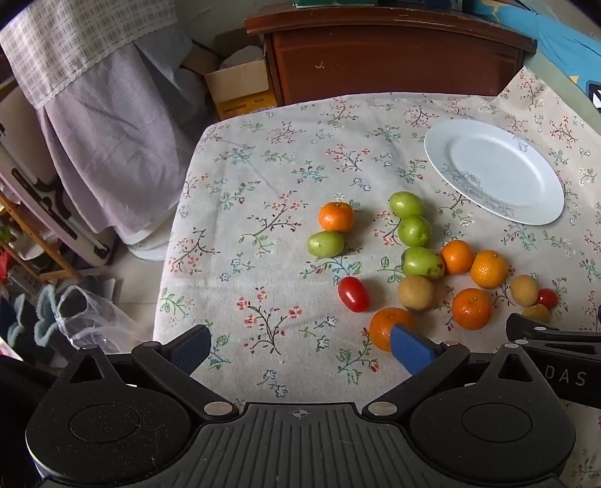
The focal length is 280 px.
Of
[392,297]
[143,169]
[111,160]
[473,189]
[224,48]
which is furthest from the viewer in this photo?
[224,48]

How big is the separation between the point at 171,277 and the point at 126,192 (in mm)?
386

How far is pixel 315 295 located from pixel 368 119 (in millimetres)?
286

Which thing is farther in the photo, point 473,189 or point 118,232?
point 118,232

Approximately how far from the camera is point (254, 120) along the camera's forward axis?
15.69 inches

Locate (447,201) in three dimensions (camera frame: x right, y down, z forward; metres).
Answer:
(0.156, -0.062, 0.267)

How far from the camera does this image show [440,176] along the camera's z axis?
0.949 ft

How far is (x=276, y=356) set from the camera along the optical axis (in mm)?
202

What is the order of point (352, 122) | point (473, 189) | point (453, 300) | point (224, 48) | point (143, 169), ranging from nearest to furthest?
point (453, 300)
point (473, 189)
point (352, 122)
point (143, 169)
point (224, 48)

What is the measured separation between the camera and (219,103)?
0.513 meters

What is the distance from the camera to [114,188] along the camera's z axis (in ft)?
1.574

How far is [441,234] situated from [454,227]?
0.065 feet

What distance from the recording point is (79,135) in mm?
377

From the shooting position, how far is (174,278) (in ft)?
0.816

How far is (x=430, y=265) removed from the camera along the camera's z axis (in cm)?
20.4

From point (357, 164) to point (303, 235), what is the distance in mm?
120

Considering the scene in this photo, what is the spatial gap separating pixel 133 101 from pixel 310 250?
45.1 centimetres

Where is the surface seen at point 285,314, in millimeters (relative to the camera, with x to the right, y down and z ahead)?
(-13, 44, 221)

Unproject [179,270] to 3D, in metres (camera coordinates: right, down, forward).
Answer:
(-0.118, 0.010, 0.254)

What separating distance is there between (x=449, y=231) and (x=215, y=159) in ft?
0.992

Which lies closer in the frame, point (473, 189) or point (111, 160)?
point (473, 189)

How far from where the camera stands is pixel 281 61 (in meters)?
0.345

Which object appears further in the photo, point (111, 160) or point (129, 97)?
point (111, 160)
